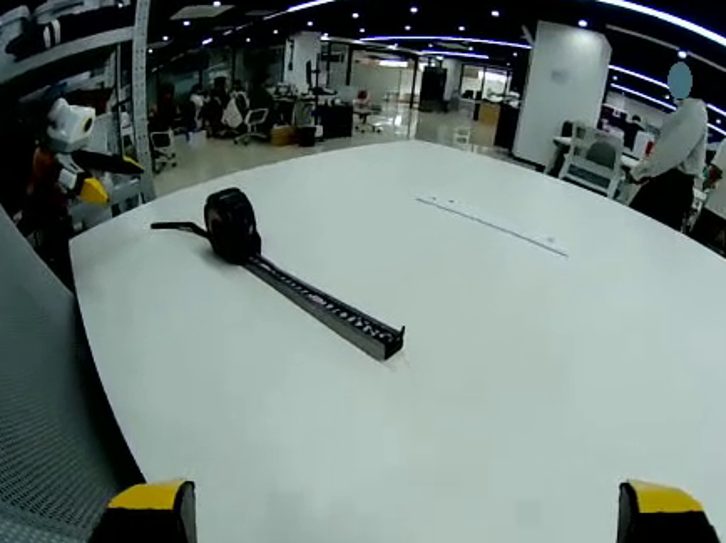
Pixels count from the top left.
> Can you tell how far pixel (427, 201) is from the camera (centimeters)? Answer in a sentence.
It's 67.3 cm away.
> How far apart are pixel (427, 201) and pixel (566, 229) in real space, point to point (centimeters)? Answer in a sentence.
It's about 28.4 cm.
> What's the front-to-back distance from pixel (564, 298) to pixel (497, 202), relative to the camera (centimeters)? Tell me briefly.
Roughly 30.6 cm.
